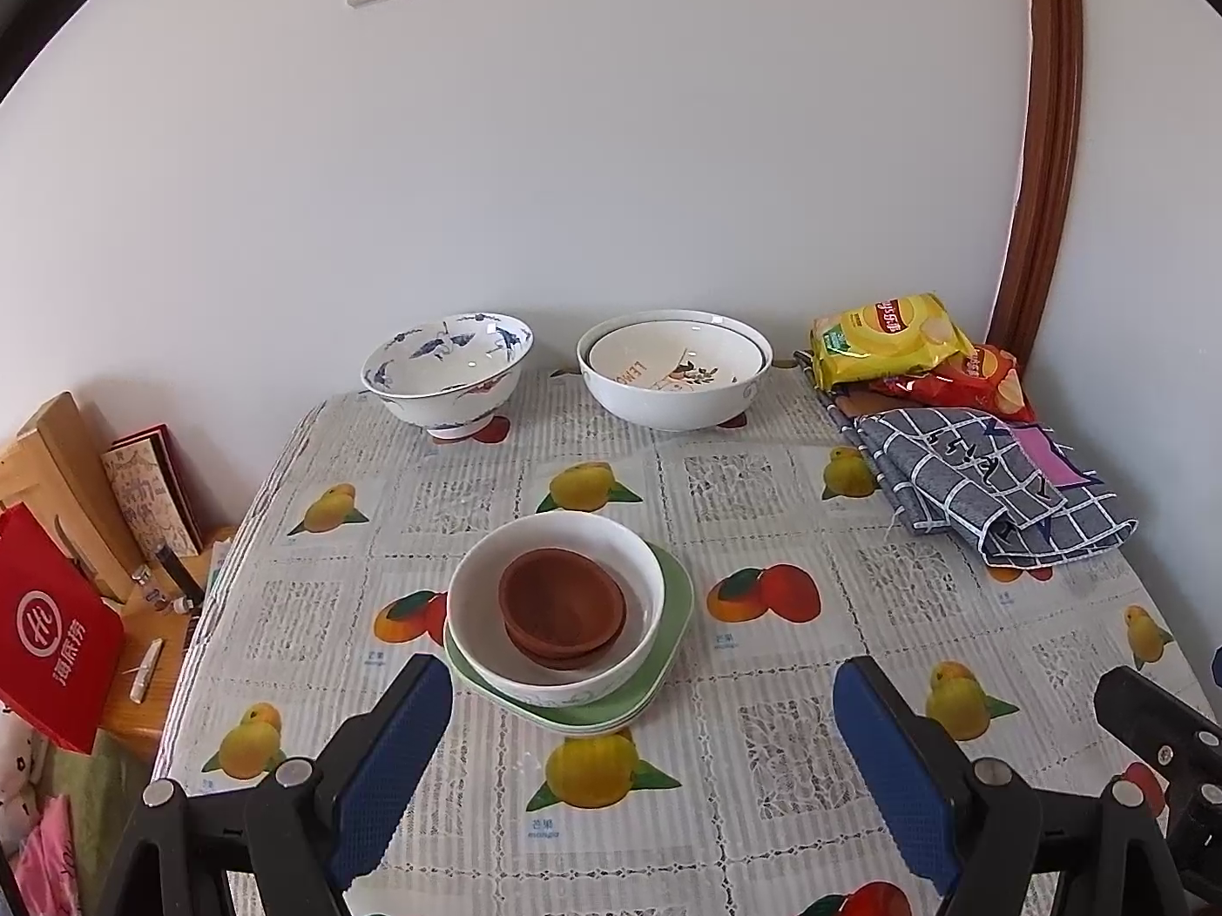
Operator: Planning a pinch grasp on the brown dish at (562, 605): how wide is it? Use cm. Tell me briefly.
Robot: About 7.3cm across.
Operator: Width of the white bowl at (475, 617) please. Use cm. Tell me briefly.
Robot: My estimate is 12.2cm.
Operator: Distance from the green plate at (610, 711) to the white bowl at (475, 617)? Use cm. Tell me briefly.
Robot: The distance is about 9.3cm.
